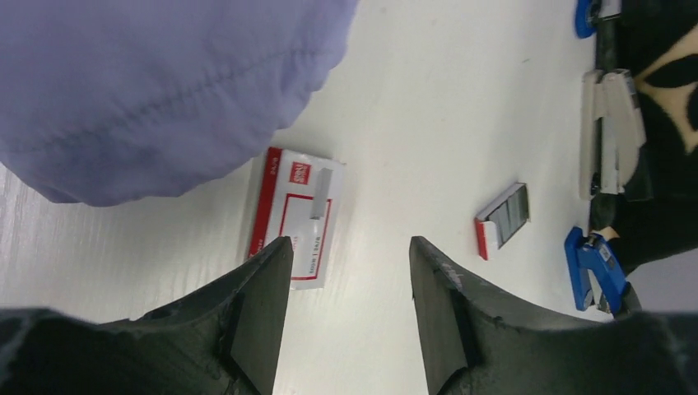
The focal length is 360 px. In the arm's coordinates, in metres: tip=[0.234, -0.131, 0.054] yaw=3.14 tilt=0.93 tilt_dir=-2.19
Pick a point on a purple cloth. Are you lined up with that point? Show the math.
Purple cloth: pixel (153, 86)
Spot straight below the gripper: (295, 223)
Error right in the picture ≈ -0.071 m
Error up in the picture ≈ 0.056 m
Picture right, in the arm's axes = (cos(yaw), sin(yaw)) = (cos(3.14), sin(3.14)) = (-1.000, 0.002)
Picture up, in the arm's axes = (-sin(yaw), cos(yaw)) = (-0.002, -1.000)
Move = error right · picture right + error up · picture up = -0.071 · (-1.000, 0.002) + 0.056 · (-0.002, -1.000) = (0.071, -0.056) m
Goal = tip + move = (0.234, -0.131) + (0.071, -0.056) = (0.305, -0.187) m
Length of the move = √(0.071² + (-0.056)²) = 0.090 m
Lined up (within 0.02 m)? 0.090 ≥ 0.02, so no
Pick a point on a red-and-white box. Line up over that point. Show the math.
Red-and-white box: pixel (304, 177)
Spot straight below the gripper: (295, 223)
Error right in the picture ≈ 0.004 m
Error up in the picture ≈ 0.023 m
Picture right, in the arm's axes = (cos(yaw), sin(yaw)) = (cos(3.14), sin(3.14)) = (-1.000, 0.002)
Picture up, in the arm's axes = (-sin(yaw), cos(yaw)) = (-0.002, -1.000)
Move = error right · picture right + error up · picture up = 0.004 · (-1.000, 0.002) + 0.023 · (-0.002, -1.000) = (-0.004, -0.023) m
Goal = tip + move = (0.234, -0.131) + (-0.004, -0.023) = (0.230, -0.154) m
Length of the move = √((-0.004)² + (-0.023)²) = 0.023 m
Lined up already (within 0.02 m)? 0.023 ≥ 0.02, so no
